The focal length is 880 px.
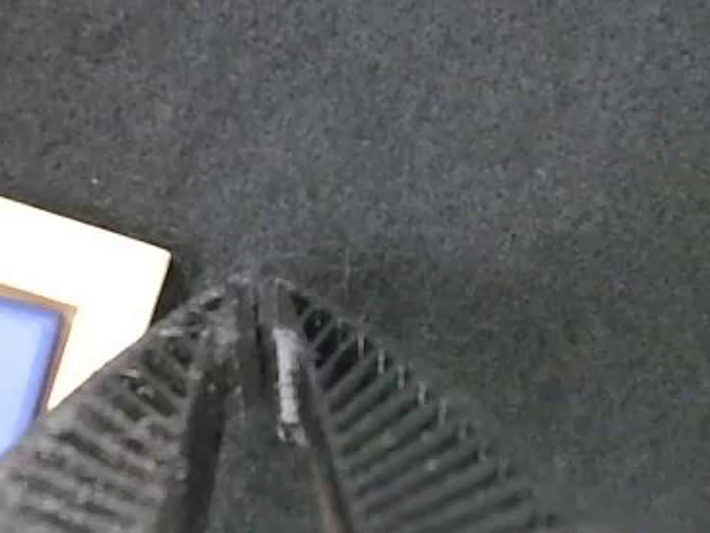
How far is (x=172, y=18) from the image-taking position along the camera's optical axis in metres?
0.132

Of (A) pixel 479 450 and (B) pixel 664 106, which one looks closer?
(A) pixel 479 450

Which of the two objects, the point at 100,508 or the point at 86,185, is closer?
the point at 100,508

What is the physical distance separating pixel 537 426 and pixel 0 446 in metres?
0.082

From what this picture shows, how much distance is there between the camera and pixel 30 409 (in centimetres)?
12.7

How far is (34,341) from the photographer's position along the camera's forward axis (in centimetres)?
12.6

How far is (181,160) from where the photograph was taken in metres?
0.134

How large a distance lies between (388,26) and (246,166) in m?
0.031

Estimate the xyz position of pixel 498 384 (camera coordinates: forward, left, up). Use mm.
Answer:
(145, -23, -19)

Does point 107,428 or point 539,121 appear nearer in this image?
point 107,428

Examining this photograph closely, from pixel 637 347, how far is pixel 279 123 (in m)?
0.068

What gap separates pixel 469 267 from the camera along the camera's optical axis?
14.2cm

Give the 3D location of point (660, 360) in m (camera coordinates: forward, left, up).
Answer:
(0.148, -0.050, -0.015)

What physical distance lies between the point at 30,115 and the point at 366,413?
0.070 meters

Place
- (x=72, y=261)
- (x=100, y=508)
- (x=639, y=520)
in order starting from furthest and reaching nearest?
1. (x=639, y=520)
2. (x=72, y=261)
3. (x=100, y=508)

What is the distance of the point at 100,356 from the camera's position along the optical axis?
0.432ft

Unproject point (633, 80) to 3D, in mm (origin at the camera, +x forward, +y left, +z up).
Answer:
(142, -45, 30)

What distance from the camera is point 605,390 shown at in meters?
0.147

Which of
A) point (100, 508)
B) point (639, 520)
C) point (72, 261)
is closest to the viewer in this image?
point (100, 508)

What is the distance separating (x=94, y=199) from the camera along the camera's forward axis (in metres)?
0.133

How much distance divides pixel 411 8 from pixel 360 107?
18mm

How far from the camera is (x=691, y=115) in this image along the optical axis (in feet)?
0.472
